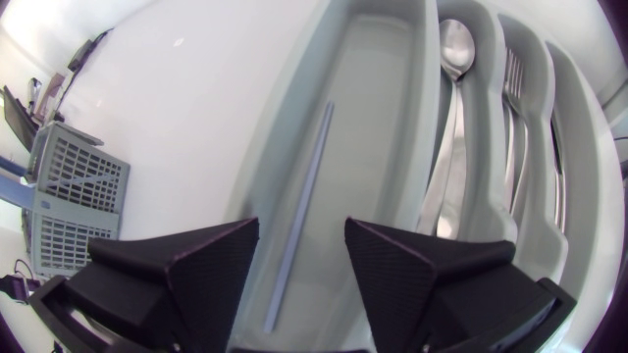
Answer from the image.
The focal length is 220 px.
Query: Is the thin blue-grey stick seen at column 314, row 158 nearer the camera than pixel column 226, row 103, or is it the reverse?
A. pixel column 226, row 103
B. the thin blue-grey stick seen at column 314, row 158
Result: B
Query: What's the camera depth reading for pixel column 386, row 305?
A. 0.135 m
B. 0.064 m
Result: B
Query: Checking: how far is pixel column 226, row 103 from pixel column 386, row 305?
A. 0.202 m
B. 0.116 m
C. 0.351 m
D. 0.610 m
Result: A
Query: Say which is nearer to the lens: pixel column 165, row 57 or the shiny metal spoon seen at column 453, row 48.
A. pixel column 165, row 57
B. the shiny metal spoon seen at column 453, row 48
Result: B
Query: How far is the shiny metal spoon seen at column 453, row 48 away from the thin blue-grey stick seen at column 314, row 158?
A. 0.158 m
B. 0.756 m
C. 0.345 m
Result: A
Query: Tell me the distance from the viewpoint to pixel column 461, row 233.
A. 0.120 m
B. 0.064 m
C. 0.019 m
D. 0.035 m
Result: A
